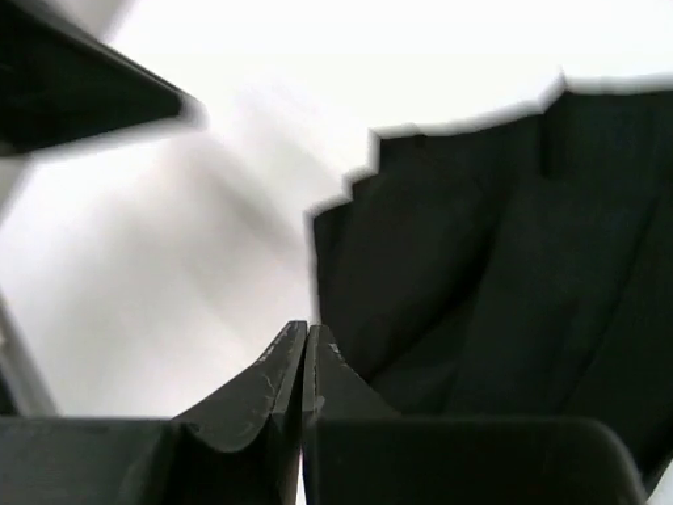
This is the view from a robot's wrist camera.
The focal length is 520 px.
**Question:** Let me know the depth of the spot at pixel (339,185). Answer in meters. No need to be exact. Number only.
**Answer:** 0.44

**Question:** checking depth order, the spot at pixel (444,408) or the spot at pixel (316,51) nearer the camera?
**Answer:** spot at pixel (444,408)

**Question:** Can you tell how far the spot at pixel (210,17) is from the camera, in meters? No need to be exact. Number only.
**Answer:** 0.58

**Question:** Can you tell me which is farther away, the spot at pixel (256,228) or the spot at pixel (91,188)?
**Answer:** spot at pixel (91,188)

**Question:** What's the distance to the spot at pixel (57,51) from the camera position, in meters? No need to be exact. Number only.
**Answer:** 0.27

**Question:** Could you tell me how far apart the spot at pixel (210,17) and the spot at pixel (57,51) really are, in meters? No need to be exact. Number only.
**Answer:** 0.35

